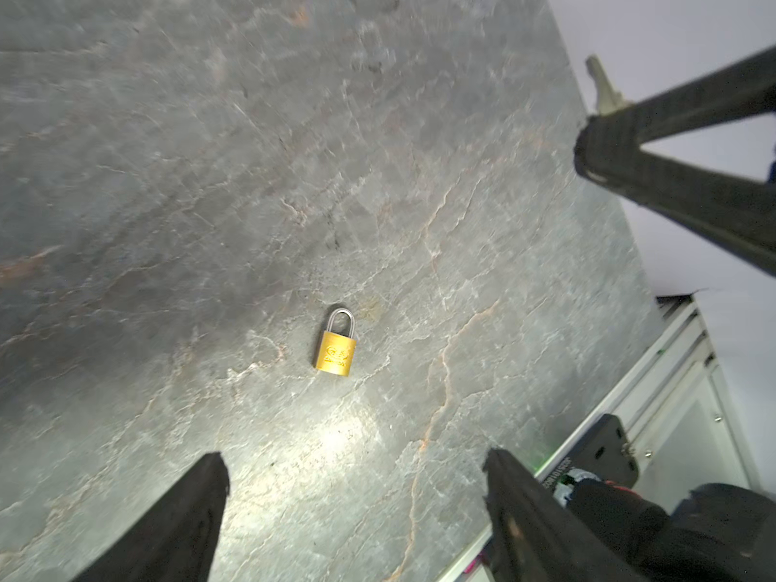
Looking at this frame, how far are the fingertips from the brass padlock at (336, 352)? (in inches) The fingertips are 5 in from the brass padlock at (336, 352).
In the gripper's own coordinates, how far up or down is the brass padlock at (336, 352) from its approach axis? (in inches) The TCP, moving up or down in the gripper frame to center on the brass padlock at (336, 352), needs to go 2 in down.
